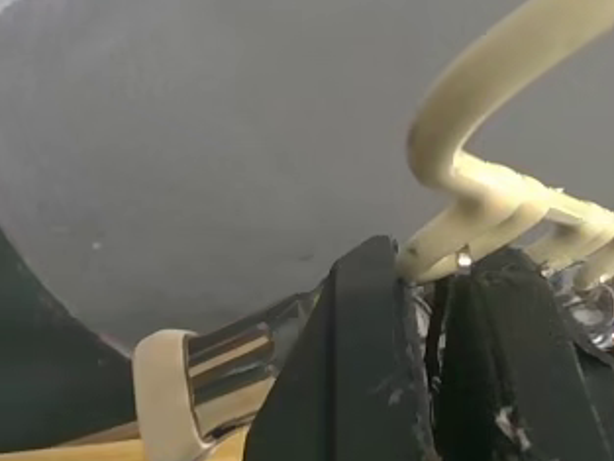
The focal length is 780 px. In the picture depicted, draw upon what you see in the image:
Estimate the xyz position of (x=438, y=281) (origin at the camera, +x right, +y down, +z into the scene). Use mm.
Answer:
(14, 5, 83)

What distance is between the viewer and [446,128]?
0.228ft

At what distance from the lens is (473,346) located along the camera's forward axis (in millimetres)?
72

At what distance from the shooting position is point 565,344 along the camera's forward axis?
0.227 ft

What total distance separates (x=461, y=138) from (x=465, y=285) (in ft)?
0.05

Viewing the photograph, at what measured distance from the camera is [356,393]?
0.07 metres

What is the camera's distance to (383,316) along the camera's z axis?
74 millimetres

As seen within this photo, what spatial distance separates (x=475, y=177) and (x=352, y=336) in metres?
0.02

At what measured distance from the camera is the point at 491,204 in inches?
3.03

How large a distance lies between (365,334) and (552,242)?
3.0 centimetres

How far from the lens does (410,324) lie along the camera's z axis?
75mm

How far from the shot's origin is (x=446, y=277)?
83mm

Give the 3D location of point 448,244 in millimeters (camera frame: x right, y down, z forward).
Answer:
(15, 1, 81)

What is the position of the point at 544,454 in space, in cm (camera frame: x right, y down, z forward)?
(1.9, 1.8, 6.0)

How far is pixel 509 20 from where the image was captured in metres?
0.06
